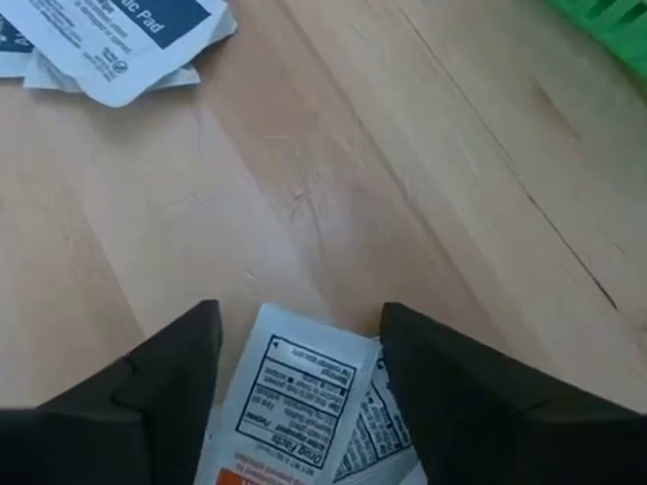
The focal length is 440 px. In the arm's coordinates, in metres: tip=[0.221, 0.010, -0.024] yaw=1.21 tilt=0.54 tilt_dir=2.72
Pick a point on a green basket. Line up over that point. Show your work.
Green basket: pixel (640, 27)
Spot straight below the gripper: (300, 315)
Gap right in the picture ≈ 0.089 m
Gap up in the picture ≈ 0.075 m
Picture right, in the arm's axes = (cos(yaw), sin(yaw)) = (cos(1.21), sin(1.21)) = (0.353, 0.936)
Picture up, in the arm's axes = (-sin(yaw), cos(yaw)) = (-0.936, 0.353)
Move = gap right × picture right + gap up × picture up = 0.089 × (0.353, 0.936) + 0.075 × (-0.936, 0.353) = (-0.039, 0.110) m
New position = tip + move = (0.221, 0.010) + (-0.039, 0.110) = (0.182, 0.120) m
Length of the move = √((-0.039)² + 0.110²) = 0.117 m
Lined up before the move (within 0.02 m)? 0.117 ≥ 0.02, so no
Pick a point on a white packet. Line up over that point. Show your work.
White packet: pixel (299, 385)
Spot straight below the gripper: (300, 315)
Gap right in the picture ≈ 0.000 m
Gap up in the picture ≈ -0.017 m
Picture right, in the arm's axes = (cos(yaw), sin(yaw)) = (cos(1.21), sin(1.21)) = (0.353, 0.936)
Picture up, in the arm's axes = (-sin(yaw), cos(yaw)) = (-0.936, 0.353)
Move = gap right × picture right + gap up × picture up = 0.000 × (0.353, 0.936) + (-0.017) × (-0.936, 0.353) = (0.016, -0.006) m
New position = tip + move = (0.221, 0.010) + (0.016, -0.006) = (0.237, 0.004) m
Length of the move = √(0.016² + (-0.006)²) = 0.017 m
Lined up before the move (within 0.02 m)? 0.017 < 0.02, so yes
